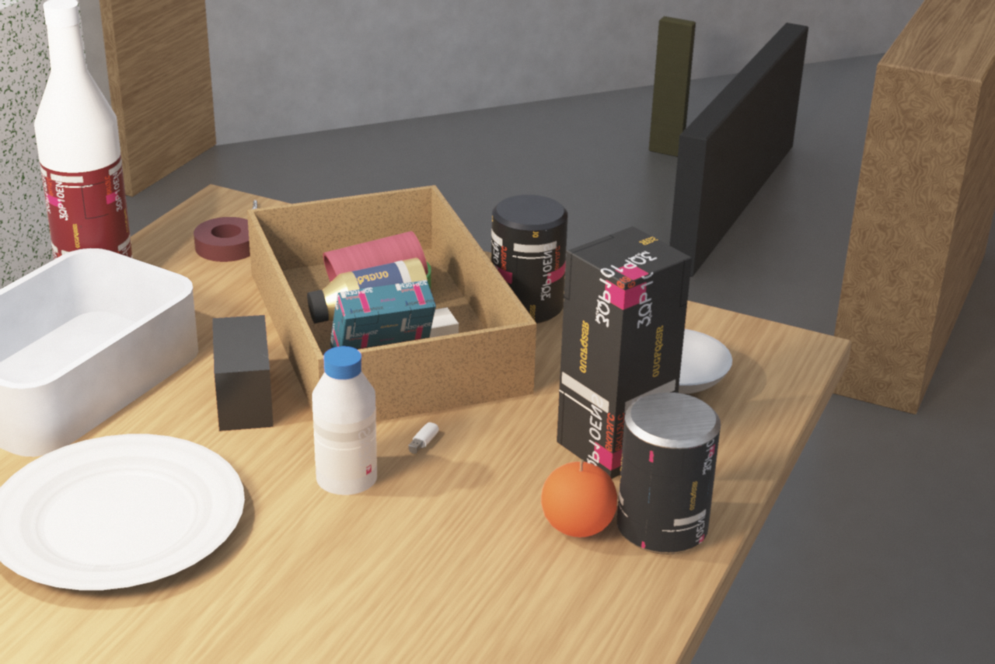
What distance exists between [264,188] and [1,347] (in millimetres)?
2530

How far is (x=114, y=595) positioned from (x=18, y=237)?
717mm

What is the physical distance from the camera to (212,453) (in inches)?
50.31

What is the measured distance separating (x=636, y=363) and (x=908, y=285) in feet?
6.054

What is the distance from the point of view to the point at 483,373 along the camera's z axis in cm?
136.4

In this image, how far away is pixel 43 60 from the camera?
170.4cm

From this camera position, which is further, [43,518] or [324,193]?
[324,193]

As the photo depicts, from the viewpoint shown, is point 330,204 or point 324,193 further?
point 324,193

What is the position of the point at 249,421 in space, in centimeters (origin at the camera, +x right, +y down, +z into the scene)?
(-21.8, 7.9, 133.3)

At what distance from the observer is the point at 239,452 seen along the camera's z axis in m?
1.307

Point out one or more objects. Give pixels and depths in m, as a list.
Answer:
- plug [423, 437]: 1.314 m

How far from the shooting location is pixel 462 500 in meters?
1.256

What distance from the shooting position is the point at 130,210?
3785mm

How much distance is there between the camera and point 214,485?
1246 mm

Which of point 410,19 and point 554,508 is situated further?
point 410,19

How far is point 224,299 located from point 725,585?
61.4 centimetres

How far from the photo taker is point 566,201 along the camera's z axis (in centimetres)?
388.2

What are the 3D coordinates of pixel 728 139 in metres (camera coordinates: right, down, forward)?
(0.541, -0.450, 3.544)
